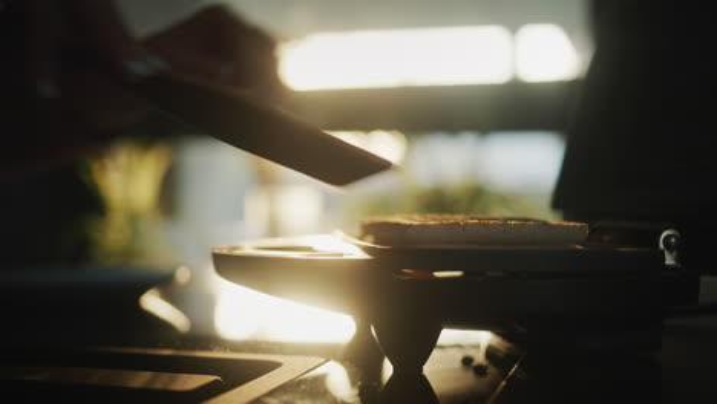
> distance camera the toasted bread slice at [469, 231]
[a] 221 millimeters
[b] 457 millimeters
[b]
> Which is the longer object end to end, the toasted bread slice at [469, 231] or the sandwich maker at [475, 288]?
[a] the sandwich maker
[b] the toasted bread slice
[a]
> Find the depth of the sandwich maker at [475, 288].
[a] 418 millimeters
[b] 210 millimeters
[a]
